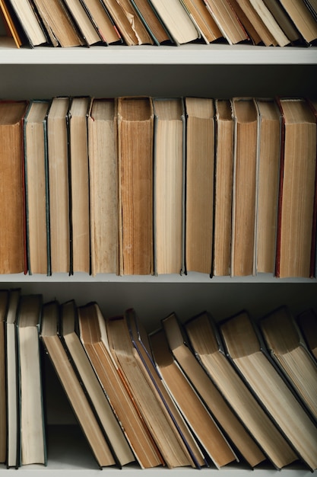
**Tell me how far into the scene the tan book seen at column 103, row 185 sits, measured from the camera. Answer in m. No need to be exact.**
1.2 m

**How far into the scene is the book seen at column 11, row 382, counting from the camera (m)? No need to be exact.**
1.3 m

**Looking at this photo, is the point at column 102, row 296 farther from the camera than the brown book seen at column 134, row 185? (yes/no)**
Yes

**Guess how far the point at column 118, row 194 is from the lens. Answer in m. No need to be exact.**
1.2 m

**How far is the point at column 113, row 381 from me, looking through this camera (m)? No need to be exact.**
1.2 m

**Compute the depth of the point at column 183, row 392 in camera coordinates. Answer in m. No need to be exact.**
1.2 m

**What's the spatial distance between the brown book seen at column 134, row 185 and the book seen at column 11, row 382 (m)? No need to be exact.**
0.3 m

